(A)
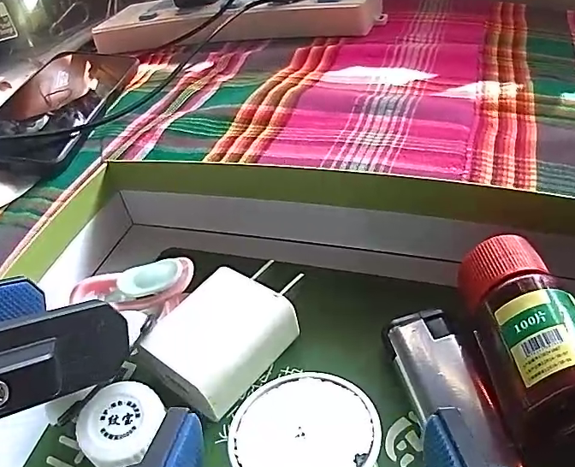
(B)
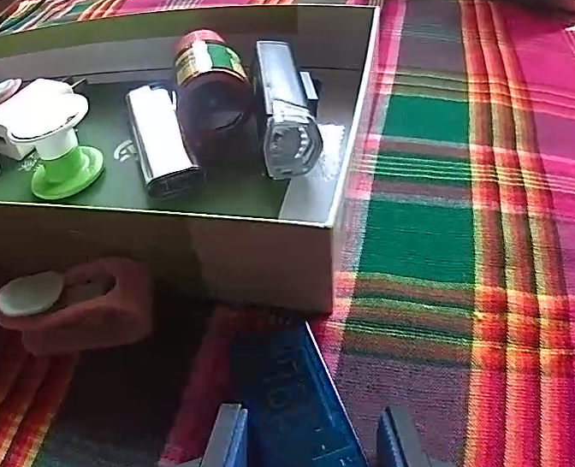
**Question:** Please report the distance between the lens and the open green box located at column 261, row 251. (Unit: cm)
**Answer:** 13.7 centimetres

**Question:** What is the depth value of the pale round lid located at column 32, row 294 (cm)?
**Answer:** 13.9 centimetres

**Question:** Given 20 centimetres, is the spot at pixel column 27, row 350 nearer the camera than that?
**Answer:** yep

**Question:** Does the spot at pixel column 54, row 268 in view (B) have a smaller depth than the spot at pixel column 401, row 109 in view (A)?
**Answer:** yep

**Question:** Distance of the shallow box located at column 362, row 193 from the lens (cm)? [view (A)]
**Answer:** 17.6 centimetres

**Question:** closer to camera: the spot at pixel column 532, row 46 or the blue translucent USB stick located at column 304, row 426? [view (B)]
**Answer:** the blue translucent USB stick located at column 304, row 426

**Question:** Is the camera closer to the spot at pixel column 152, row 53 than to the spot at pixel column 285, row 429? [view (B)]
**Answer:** nope

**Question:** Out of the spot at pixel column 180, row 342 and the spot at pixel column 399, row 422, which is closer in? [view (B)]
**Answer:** the spot at pixel column 399, row 422

